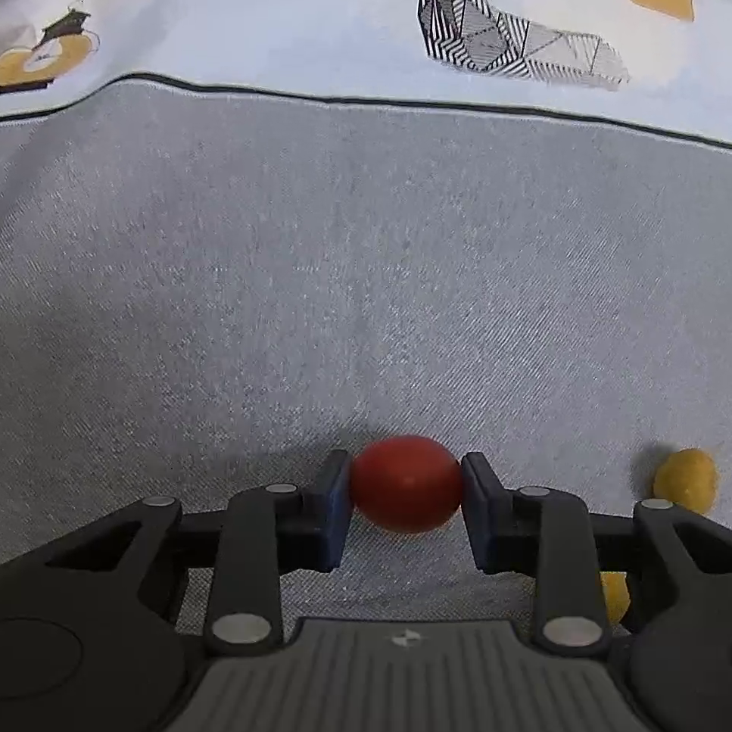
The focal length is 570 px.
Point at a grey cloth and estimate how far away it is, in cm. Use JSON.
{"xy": [150, 289], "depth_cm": 18.6}
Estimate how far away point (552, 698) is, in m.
0.05
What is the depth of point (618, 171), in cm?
25.9
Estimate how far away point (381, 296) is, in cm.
20.7
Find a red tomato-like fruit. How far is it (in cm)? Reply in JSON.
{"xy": [406, 484], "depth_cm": 13.7}
